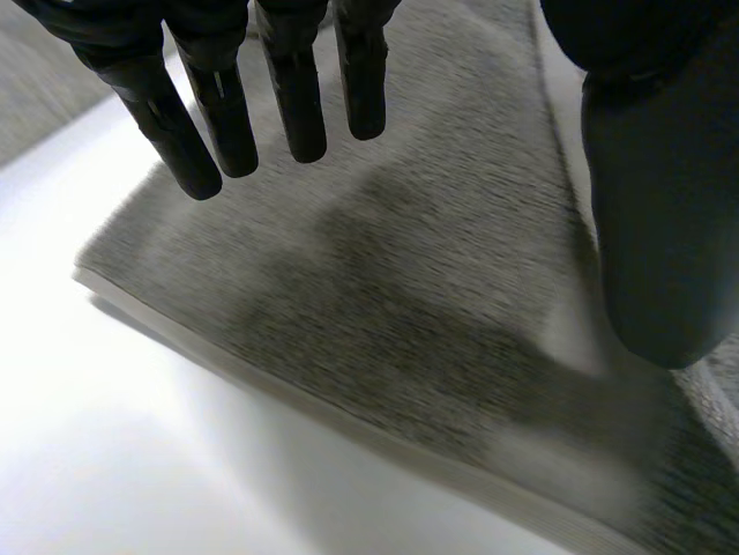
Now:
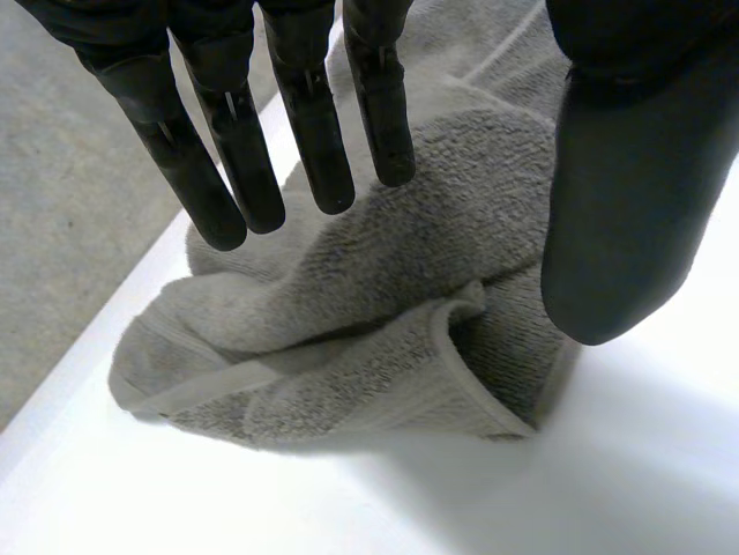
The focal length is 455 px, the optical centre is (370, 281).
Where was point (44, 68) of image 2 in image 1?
out of view
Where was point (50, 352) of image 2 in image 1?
out of view
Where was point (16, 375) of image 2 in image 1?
out of view
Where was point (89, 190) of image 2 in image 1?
out of view
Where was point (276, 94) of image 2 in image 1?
hidden
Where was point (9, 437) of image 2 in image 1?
out of view
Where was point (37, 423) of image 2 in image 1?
out of view
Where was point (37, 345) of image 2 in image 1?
out of view
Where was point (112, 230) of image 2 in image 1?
out of view
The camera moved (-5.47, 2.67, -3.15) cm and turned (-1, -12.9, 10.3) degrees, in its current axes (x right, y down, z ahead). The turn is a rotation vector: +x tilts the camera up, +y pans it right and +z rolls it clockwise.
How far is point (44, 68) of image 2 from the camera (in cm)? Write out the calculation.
In image 1: out of view, so can't triangulate
Depth by eye ≈ 57.1 cm
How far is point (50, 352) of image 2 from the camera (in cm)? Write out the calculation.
In image 1: out of view, so can't triangulate
Depth by eye ≈ 62.1 cm
